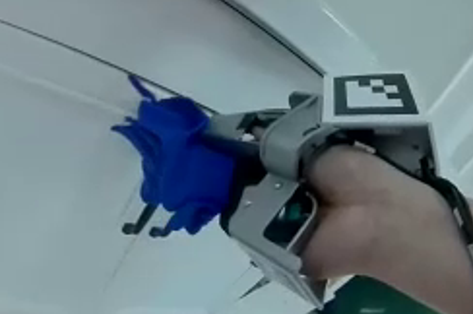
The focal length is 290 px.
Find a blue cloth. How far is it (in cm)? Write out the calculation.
Pixel: (189, 177)
Edge pixels: (140, 100), (212, 219)
Size in pixels = sqrt((212 - 140)^2 + (219 - 100)^2) = 139 px
Real size ≈ 13.2 cm
Depth = focal length * real size / size in pixels = 290 * 13.2 / 139 = 27.5 cm
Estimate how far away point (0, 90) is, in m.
0.208
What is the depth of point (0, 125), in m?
0.228
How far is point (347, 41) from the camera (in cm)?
25.8
